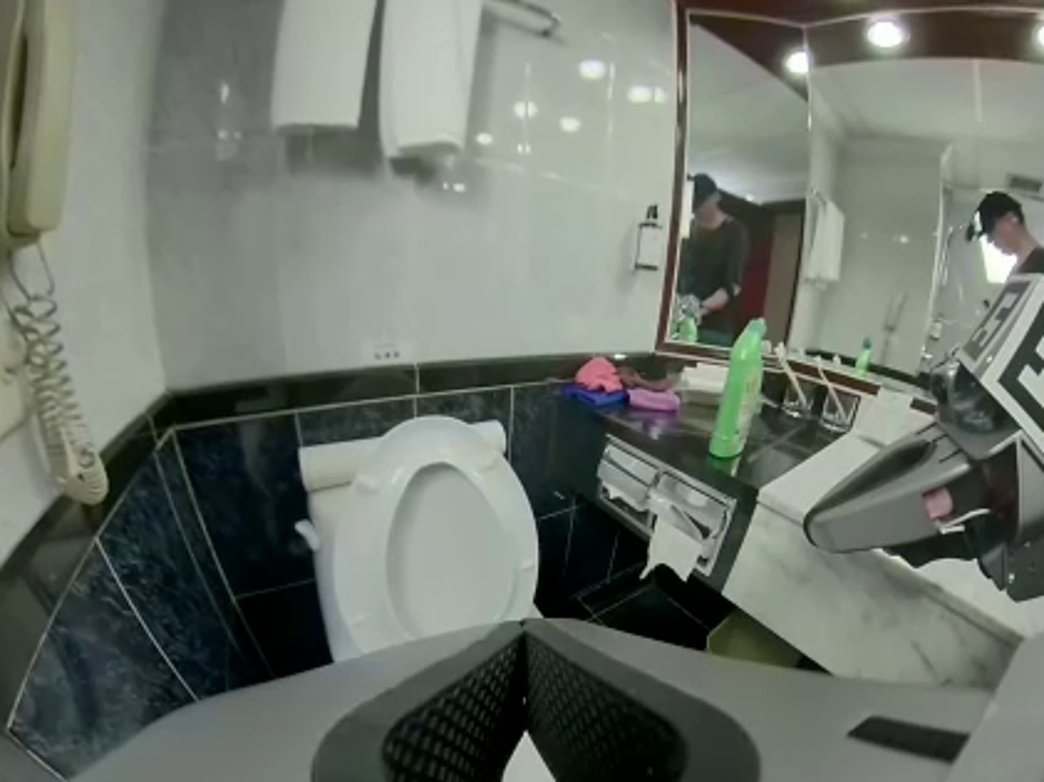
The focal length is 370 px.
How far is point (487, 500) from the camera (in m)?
0.61
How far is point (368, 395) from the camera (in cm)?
69.7
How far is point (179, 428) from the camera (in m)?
0.53
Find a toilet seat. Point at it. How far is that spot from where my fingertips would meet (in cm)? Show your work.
Where the fingertips would meet: at (548, 608), depth ≈ 11.0 cm
Toilet seat: at (437, 547), depth ≈ 62.0 cm
Forward = object depth - fingertip depth = 62.0 - 11.0 = 51.0 cm
Right of the fingertips ≈ -15.4 cm
Down from the fingertips ≈ 13.8 cm
Straight-line distance = sqrt(forward^2 + right^2 + down^2) = sqrt(51.0^2 + (-15.4)^2 + 13.8^2) = 55.0 cm
